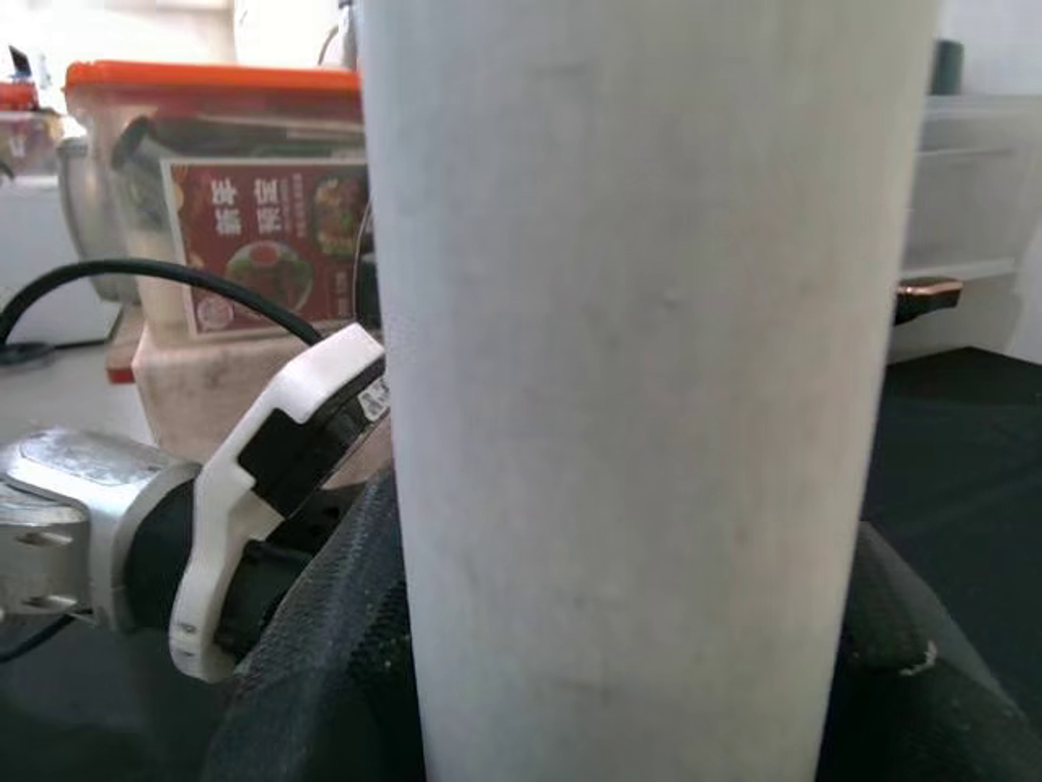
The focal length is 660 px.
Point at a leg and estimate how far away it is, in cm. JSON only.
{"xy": [653, 409], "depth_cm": 5.2}
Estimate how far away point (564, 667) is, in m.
0.053
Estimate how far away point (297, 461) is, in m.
0.174
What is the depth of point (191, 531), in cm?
20.7
